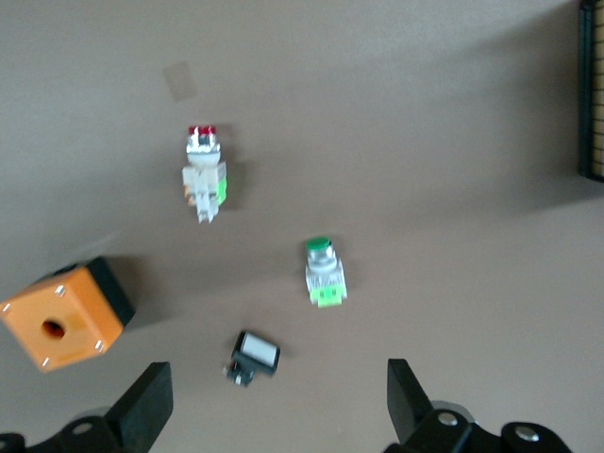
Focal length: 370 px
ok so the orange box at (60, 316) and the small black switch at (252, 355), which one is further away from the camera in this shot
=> The small black switch.
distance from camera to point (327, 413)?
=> Around 44.9 centimetres.
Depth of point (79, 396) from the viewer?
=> Close to 44.0 centimetres.
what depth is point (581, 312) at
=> It's 40.2 centimetres away.
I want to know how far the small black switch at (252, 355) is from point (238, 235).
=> I'd say 12.9 centimetres.
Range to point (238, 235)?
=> Around 37.0 centimetres.
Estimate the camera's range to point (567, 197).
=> Its depth is about 35.8 centimetres.
